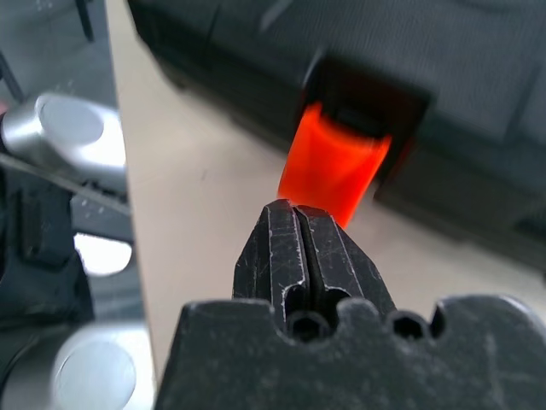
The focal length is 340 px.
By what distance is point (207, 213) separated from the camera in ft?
0.523

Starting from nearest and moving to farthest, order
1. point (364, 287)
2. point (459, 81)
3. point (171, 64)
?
point (364, 287), point (459, 81), point (171, 64)

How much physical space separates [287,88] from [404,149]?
4.4 cm

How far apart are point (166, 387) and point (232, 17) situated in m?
0.112

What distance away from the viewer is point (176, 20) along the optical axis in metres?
0.123

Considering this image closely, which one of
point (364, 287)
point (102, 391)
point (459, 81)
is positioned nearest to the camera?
point (364, 287)

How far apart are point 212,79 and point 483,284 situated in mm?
137

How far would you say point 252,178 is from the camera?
0.540 ft

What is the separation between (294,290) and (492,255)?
114 mm

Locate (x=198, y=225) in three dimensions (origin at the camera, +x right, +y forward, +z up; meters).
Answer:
(-0.033, 0.157, -0.011)

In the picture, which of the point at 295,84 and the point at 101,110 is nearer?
the point at 295,84

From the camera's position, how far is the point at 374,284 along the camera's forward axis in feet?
0.212

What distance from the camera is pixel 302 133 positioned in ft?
0.355

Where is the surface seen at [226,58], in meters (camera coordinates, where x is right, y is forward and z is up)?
(-0.016, 0.122, 0.051)

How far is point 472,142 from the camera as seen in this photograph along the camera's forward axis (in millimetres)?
98

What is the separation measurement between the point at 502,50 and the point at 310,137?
66 mm

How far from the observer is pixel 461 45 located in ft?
0.349

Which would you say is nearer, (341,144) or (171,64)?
(341,144)

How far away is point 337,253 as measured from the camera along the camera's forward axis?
0.229 feet

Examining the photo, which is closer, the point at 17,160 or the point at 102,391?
the point at 102,391

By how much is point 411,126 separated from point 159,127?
0.414 ft

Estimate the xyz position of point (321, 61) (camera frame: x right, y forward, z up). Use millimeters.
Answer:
(16, 106, 44)

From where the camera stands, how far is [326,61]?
4.18 inches
